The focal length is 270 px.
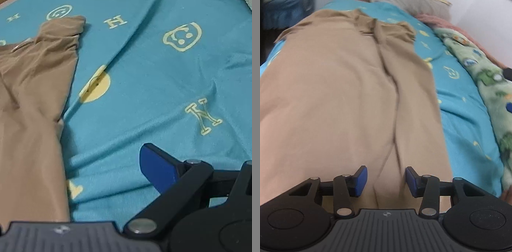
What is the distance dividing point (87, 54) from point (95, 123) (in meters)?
0.181

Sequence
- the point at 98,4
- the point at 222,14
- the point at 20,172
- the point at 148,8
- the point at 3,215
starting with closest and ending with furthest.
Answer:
the point at 3,215 → the point at 20,172 → the point at 222,14 → the point at 148,8 → the point at 98,4

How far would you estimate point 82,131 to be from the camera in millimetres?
373

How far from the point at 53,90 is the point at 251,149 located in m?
0.303

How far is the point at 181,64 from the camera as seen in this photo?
43.2cm

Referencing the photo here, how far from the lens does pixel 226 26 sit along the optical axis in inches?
17.57

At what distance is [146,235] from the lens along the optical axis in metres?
0.061

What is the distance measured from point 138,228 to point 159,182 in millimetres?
58

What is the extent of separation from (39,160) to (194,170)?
0.257 m

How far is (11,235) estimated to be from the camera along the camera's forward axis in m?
0.054

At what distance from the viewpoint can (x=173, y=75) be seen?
16.53 inches

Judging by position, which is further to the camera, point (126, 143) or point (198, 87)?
point (198, 87)

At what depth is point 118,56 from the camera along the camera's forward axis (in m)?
0.473

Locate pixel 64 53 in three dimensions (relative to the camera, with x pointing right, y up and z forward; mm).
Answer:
(-112, 133, 480)

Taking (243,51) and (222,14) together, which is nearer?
(243,51)

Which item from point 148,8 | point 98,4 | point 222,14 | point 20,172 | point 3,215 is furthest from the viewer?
point 98,4

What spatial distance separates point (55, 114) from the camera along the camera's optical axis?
1.235 feet

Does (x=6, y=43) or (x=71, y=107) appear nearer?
(x=71, y=107)

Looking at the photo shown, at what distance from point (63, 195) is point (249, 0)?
0.425 m

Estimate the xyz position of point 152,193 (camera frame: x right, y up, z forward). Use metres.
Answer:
(0.030, -0.071, 0.282)

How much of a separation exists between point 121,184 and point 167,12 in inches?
15.82

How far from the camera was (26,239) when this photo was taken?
0.177ft

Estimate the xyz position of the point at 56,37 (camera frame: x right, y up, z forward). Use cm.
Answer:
(-13.3, 17.2, 50.0)
